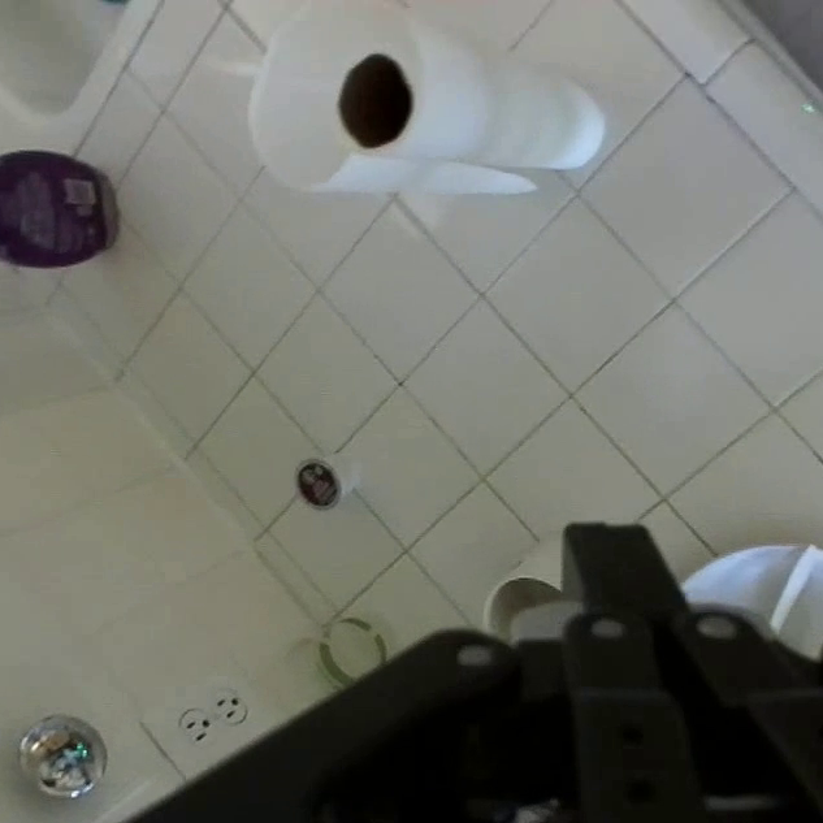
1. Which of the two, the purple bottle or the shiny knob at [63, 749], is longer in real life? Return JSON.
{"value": "purple bottle"}
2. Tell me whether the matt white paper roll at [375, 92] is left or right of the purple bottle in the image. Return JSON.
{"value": "right"}
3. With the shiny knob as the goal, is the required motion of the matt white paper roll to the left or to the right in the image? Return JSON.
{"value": "left"}
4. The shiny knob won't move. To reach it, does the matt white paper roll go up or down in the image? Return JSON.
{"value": "down"}
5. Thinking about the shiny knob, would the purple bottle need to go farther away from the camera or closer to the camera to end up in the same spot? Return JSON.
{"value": "closer"}
